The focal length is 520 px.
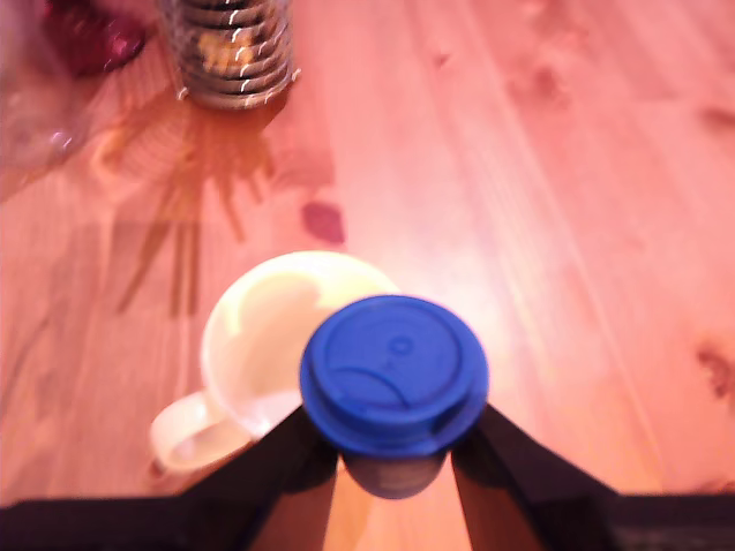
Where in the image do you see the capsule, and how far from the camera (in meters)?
[394, 371], 0.092 meters

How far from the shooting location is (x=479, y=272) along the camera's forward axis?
31.7 cm

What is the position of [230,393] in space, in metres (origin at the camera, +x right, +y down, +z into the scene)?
(-0.052, 0.045, 0.197)

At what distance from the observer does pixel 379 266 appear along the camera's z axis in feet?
1.036

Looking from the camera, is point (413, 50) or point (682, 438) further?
point (413, 50)

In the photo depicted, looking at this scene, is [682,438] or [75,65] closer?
[682,438]

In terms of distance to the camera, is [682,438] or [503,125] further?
[503,125]

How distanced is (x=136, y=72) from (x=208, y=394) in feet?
1.001

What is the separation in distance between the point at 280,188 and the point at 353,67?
0.136 m

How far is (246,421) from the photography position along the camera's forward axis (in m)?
0.186

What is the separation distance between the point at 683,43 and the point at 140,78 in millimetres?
451

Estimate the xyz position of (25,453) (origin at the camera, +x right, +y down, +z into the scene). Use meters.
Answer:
(-0.163, 0.085, 0.249)

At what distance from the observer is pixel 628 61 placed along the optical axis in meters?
0.434

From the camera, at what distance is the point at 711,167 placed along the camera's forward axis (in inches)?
14.70

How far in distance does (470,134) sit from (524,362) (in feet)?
0.586

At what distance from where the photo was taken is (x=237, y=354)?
21.9cm

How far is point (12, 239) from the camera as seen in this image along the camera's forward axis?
31.3 cm

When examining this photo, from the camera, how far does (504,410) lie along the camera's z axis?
10.71 inches
